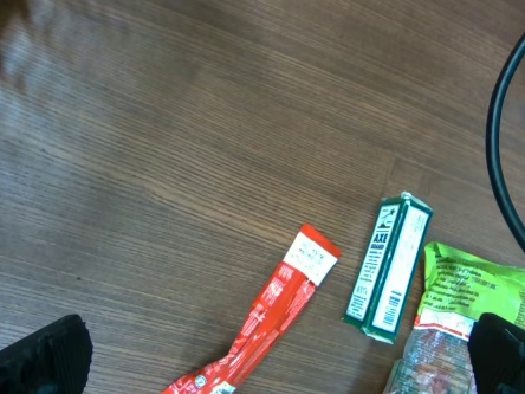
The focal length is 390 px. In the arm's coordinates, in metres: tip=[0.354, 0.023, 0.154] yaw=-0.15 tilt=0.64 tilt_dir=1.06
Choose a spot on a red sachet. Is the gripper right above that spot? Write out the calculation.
Red sachet: pixel (201, 389)
Spot straight below the gripper: (214, 283)
Gap right in the picture: about -0.008 m
Gap up in the picture: about -0.064 m
Picture right, in the arm's axes = (cos(yaw), sin(yaw)) = (cos(-0.15), sin(-0.15)) = (0.989, -0.149)
Picture up, in the arm's axes = (-sin(yaw), cos(yaw)) = (0.149, 0.989)
Move = gap right * picture right + gap up * picture up = -0.008 * (0.989, -0.149) + (-0.064) * (0.149, 0.989) = (-0.017, -0.062) m
Target = tip + move = (0.354, 0.023) + (-0.017, -0.062) = (0.337, -0.039) m
Length of the move = sqrt((-0.017)^2 + (-0.062)^2) = 0.064 m
Lined up (within 0.02 m)? 0.064 >= 0.02, so no
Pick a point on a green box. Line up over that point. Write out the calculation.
Green box: pixel (403, 218)
Spot straight below the gripper: (214, 283)
Gap right in the picture: about 0.122 m
Gap up in the picture: about 0.045 m
Picture right, in the arm's axes = (cos(yaw), sin(yaw)) = (cos(-0.15), sin(-0.15)) = (0.989, -0.149)
Picture up, in the arm's axes = (-sin(yaw), cos(yaw)) = (0.149, 0.989)
Move = gap right * picture right + gap up * picture up = 0.122 * (0.989, -0.149) + 0.045 * (0.149, 0.989) = (0.127, 0.026) m
Target = tip + move = (0.354, 0.023) + (0.127, 0.026) = (0.481, 0.049) m
Length of the move = sqrt(0.127^2 + 0.026^2) = 0.130 m
Lined up to begin with (within 0.02 m)? 0.130 >= 0.02, so no
